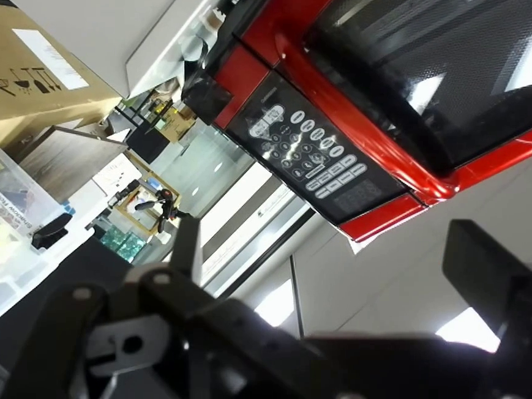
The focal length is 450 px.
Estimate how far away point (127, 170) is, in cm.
138.2
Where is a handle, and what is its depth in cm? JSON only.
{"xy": [330, 101], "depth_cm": 36.2}
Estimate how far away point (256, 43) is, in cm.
39.1
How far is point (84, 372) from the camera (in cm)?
8.7
